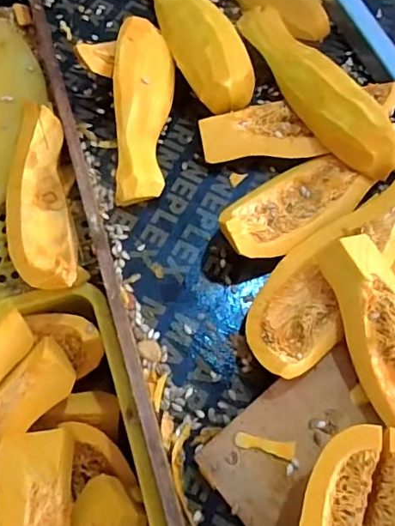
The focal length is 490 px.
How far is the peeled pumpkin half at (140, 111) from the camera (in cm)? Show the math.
Edges: (141, 17), (141, 202)
Physical size ≈ 26.0 cm
Size in the image = 202 − 17 = 185 px
Depth = focal length × physical size / size in the image = 490 × 26.0 / 185 = 68.9 cm
